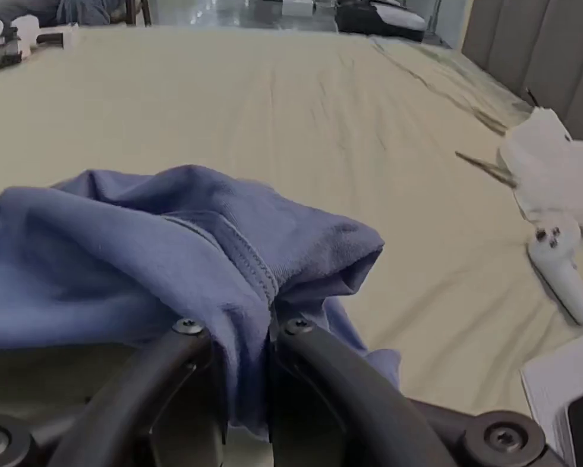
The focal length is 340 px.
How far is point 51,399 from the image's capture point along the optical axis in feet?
0.61

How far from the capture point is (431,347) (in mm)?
263

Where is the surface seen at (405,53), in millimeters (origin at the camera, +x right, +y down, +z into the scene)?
(309, -449, 764)

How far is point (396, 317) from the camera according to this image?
0.920ft

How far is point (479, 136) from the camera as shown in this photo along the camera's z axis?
1.670 ft

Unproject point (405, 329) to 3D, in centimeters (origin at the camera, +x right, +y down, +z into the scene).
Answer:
(9.6, 8.3, 27.3)

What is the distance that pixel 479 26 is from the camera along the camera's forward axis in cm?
75.0

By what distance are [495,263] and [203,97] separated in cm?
46.9

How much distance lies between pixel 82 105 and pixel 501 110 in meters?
0.78

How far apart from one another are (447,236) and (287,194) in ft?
0.60

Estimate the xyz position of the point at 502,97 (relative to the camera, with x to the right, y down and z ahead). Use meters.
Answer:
(0.475, -0.269, 0.613)

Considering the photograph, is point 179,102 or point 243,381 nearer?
point 243,381

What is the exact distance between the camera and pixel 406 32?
82.28 inches

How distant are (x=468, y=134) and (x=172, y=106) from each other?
48.9cm

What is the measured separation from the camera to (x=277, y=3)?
316.7 centimetres

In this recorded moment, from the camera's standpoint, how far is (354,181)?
39.4 centimetres

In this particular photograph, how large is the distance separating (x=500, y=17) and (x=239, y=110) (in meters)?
0.75

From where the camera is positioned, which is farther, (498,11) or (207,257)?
(498,11)

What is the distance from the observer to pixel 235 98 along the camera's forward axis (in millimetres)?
499

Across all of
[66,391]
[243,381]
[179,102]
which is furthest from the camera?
[179,102]

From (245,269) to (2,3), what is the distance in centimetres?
144.0

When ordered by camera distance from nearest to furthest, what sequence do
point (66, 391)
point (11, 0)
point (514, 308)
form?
point (66, 391) < point (514, 308) < point (11, 0)

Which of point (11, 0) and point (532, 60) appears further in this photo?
point (11, 0)
